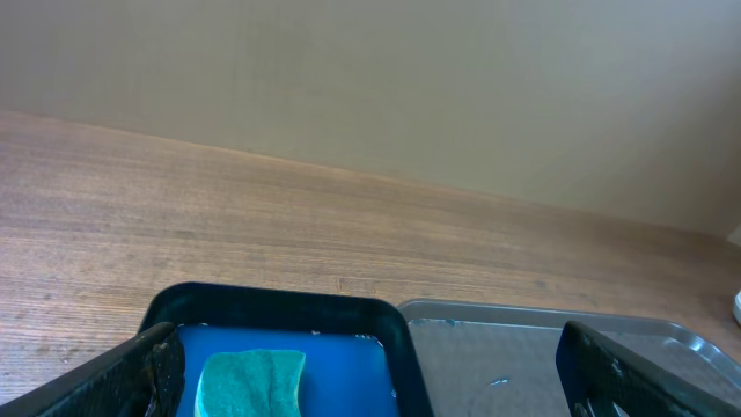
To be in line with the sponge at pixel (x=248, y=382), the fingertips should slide 7.4 cm to the left.
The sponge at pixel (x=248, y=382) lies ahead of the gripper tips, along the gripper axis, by 8.8 cm.
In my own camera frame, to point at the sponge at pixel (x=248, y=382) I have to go down.
